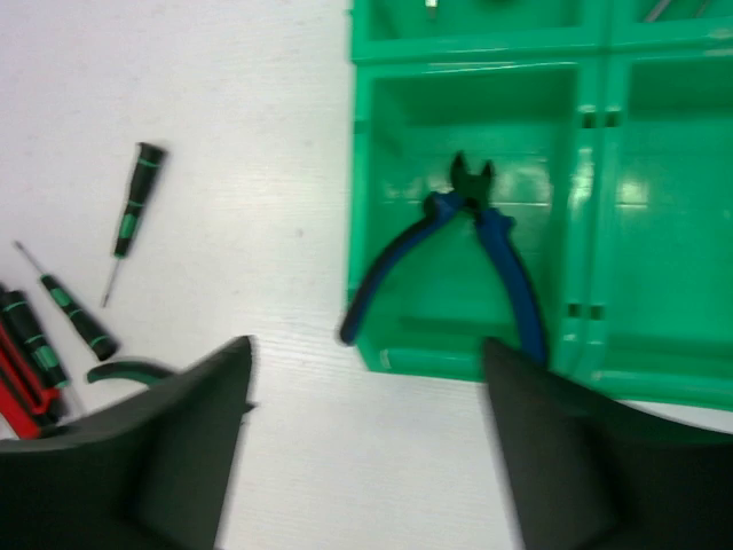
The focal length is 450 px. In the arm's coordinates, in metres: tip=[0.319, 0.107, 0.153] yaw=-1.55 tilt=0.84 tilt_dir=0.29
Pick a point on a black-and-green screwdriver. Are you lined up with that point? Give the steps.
Black-and-green screwdriver: pixel (151, 155)
Spot straight below the gripper: (436, 302)
Offset right in the image ≈ -0.217 m
Offset up in the image ≈ 0.111 m
Image right, in the arm's axes = (cos(yaw), sin(yaw)) = (cos(-1.55), sin(-1.55)) = (0.021, -1.000)
Image up, in the arm's axes = (-sin(yaw), cos(yaw)) = (1.000, 0.021)
Move = offset right × image right + offset up × image up = -0.217 × (0.021, -1.000) + 0.111 × (1.000, 0.021) = (0.106, 0.219) m
Goal = tip + move = (0.319, 0.107) + (0.106, 0.219) = (0.425, 0.326) m
Distance to move = √(0.106² + 0.219²) = 0.243 m
Lined up (within 0.02 m)? 0.243 ≥ 0.02, so no
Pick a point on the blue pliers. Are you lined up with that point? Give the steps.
Blue pliers: pixel (470, 195)
Spot straight below the gripper: (436, 302)
Offset right in the image ≈ 0.023 m
Offset up in the image ≈ 0.067 m
Image right, in the arm's axes = (cos(yaw), sin(yaw)) = (cos(-1.55), sin(-1.55)) = (0.021, -1.000)
Image up, in the arm's axes = (-sin(yaw), cos(yaw)) = (1.000, 0.021)
Move = offset right × image right + offset up × image up = 0.023 × (0.021, -1.000) + 0.067 × (1.000, 0.021) = (0.067, -0.022) m
Goal = tip + move = (0.319, 0.107) + (0.067, -0.022) = (0.386, 0.085) m
Distance to move = √(0.067² + (-0.022)²) = 0.071 m
Lined up (within 0.02 m)? 0.071 ≥ 0.02, so no
